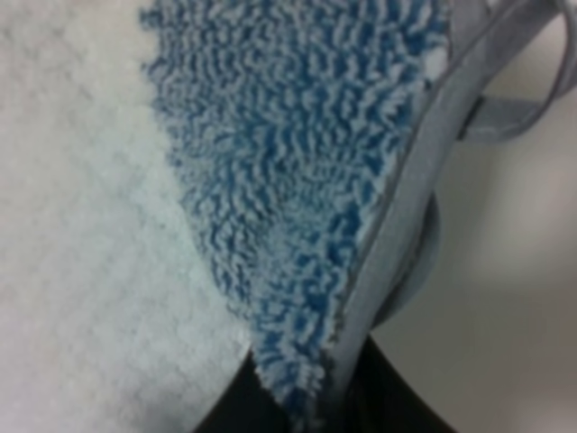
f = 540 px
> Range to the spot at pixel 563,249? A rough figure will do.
18 cm
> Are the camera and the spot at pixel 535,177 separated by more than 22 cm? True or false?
false
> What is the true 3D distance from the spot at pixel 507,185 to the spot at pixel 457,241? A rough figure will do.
2 cm
